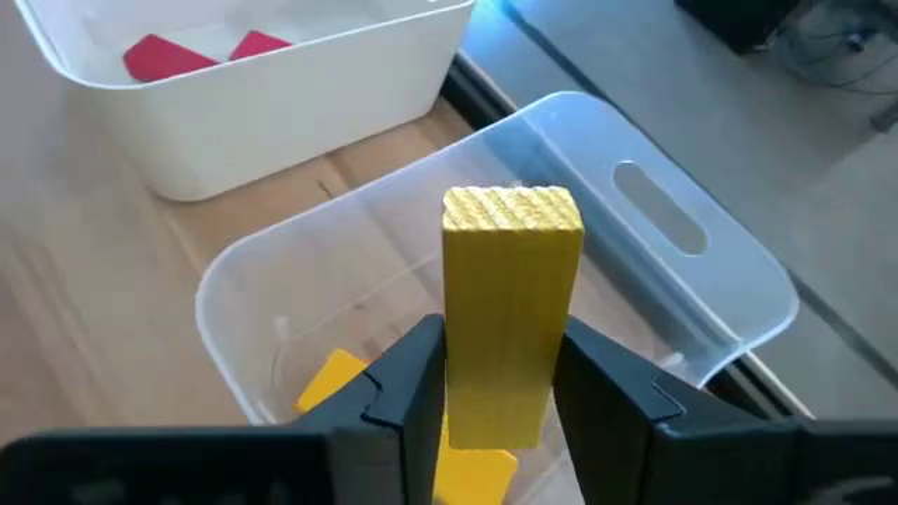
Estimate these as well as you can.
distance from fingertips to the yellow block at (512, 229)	4.2cm
